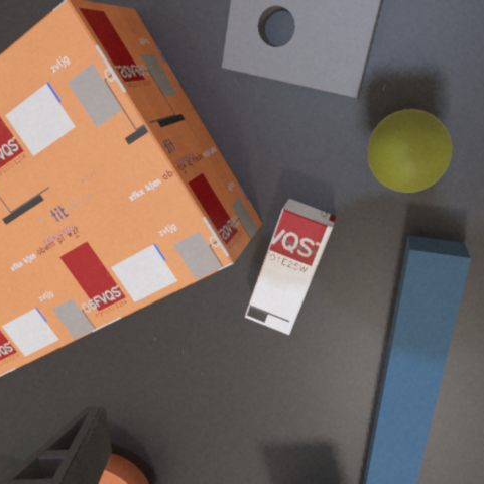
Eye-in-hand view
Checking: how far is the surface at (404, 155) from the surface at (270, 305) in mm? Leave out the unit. 118
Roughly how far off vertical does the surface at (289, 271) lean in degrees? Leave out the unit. 90
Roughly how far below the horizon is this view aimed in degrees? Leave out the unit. 63
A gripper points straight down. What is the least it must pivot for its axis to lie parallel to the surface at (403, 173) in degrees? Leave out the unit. 68
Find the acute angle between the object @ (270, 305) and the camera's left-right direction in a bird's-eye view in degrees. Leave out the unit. 73
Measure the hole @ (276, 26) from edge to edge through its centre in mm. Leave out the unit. 19
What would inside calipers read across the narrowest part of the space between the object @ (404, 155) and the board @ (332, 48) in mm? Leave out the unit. 17
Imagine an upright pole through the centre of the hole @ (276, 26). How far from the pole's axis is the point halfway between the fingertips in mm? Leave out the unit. 101
